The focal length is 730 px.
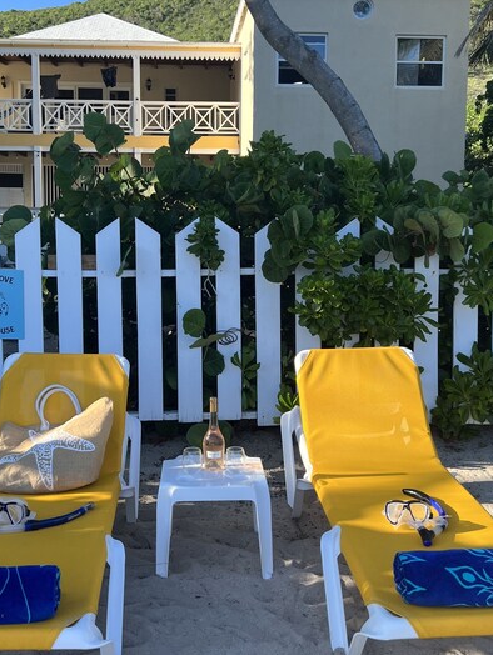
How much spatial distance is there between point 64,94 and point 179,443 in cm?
2075

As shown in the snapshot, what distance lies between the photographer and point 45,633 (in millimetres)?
2170

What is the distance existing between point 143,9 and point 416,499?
53460 mm

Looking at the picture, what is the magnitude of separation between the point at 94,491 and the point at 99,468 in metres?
0.14

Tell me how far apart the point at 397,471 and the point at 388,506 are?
22.2 inches

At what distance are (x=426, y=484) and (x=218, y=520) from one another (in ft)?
3.55

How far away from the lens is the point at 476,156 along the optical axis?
18094 mm

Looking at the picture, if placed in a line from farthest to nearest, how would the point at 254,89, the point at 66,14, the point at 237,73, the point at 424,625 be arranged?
the point at 66,14, the point at 237,73, the point at 254,89, the point at 424,625

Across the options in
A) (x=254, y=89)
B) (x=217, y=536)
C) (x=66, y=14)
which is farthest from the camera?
(x=66, y=14)

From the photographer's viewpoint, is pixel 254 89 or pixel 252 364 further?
pixel 254 89

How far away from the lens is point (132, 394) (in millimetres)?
4779

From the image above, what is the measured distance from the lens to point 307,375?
3.75m

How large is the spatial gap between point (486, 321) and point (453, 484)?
188cm

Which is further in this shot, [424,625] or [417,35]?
[417,35]

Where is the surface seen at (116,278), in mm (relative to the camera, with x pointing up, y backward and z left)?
(303, -4421, 793)

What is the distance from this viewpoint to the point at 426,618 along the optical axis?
7.48 ft

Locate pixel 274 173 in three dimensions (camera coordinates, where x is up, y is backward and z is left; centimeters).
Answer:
(97, -457, -18)

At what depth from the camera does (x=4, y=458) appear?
3360 millimetres

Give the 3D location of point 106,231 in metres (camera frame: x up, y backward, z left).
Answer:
(0.57, -4.32, 0.84)

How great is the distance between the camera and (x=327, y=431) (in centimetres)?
366

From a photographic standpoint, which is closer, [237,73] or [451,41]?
[451,41]

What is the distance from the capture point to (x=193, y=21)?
47171mm

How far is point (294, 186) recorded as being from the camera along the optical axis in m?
4.75
